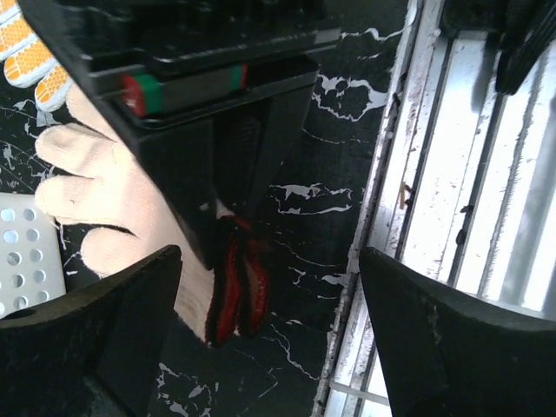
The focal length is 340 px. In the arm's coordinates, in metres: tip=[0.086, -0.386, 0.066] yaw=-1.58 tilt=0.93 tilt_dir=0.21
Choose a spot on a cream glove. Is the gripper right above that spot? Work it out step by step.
Cream glove: at (109, 193)
Spot straight below the gripper: (298, 245)
Error right in the image ≈ -0.120 m
Error up in the image ≈ 0.032 m
Image right, in the arm's axes = (cos(yaw), sin(yaw)) = (cos(-1.58), sin(-1.58)) = (-0.009, -1.000)
Image up, in the arm's axes = (-sin(yaw), cos(yaw)) = (1.000, -0.009)
Move = error right × image right + error up × image up = -0.120 × (-0.009, -1.000) + 0.032 × (1.000, -0.009) = (0.033, 0.120) m
Target = tip + move = (0.086, -0.386) + (0.033, 0.120) = (0.119, -0.266) m
Distance to move = √(0.033² + 0.120²) = 0.124 m
Lined up (within 0.02 m)? 0.124 ≥ 0.02, so no
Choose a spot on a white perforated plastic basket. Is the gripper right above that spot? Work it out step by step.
White perforated plastic basket: at (31, 273)
Spot straight below the gripper: (298, 245)
Error right in the image ≈ -0.184 m
Error up in the image ≈ -0.023 m
Image right, in the arm's axes = (cos(yaw), sin(yaw)) = (cos(-1.58), sin(-1.58)) = (-0.009, -1.000)
Image up, in the arm's axes = (-sin(yaw), cos(yaw)) = (1.000, -0.009)
Move = error right × image right + error up × image up = -0.184 × (-0.009, -1.000) + (-0.023) × (1.000, -0.009) = (-0.021, 0.184) m
Target = tip + move = (0.086, -0.386) + (-0.021, 0.184) = (0.065, -0.202) m
Distance to move = √((-0.021)² + 0.184²) = 0.185 m
Lined up (within 0.02 m)? 0.185 ≥ 0.02, so no
